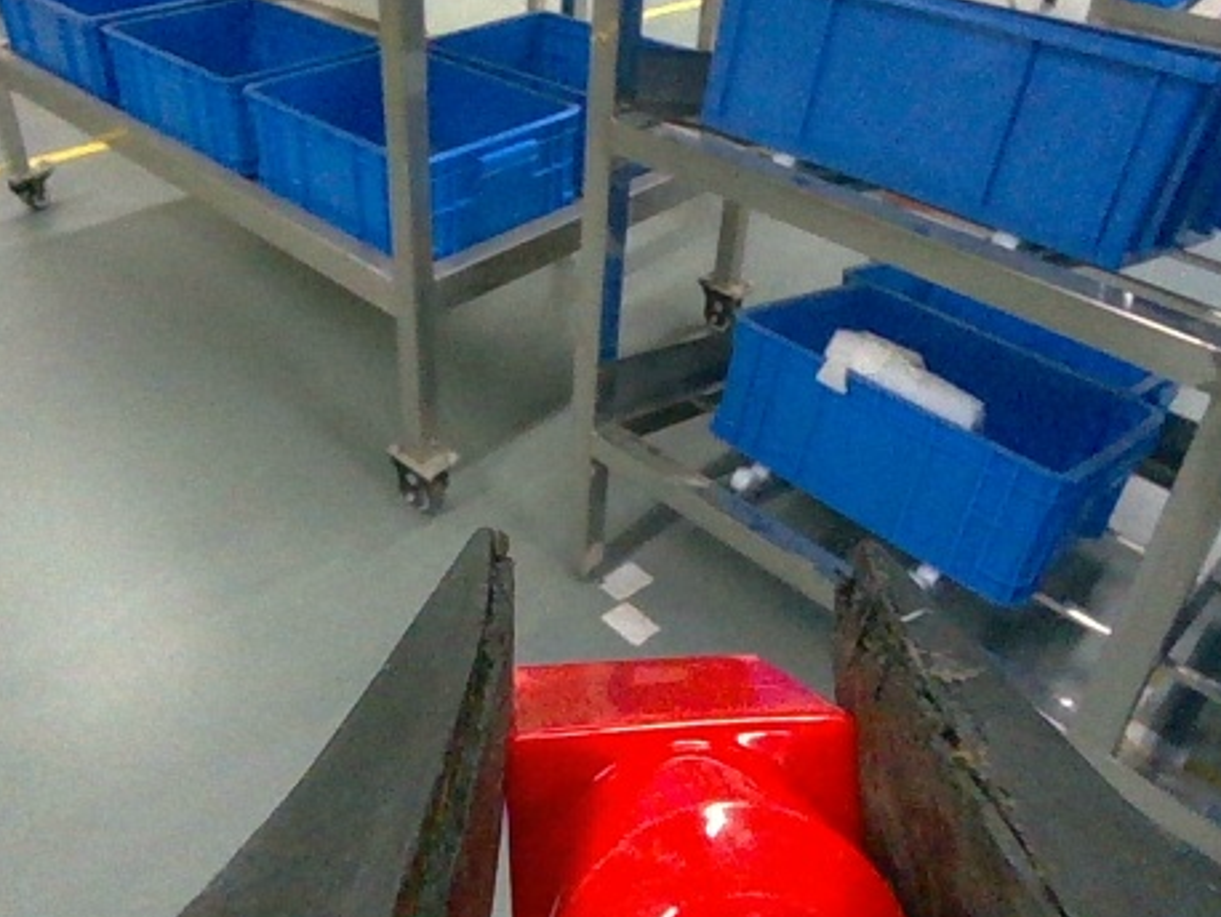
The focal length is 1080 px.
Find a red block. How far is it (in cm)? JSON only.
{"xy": [686, 809], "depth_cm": 8.4}
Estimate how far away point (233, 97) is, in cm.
167.1
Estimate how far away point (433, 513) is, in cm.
162.9
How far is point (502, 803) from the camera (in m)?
0.069
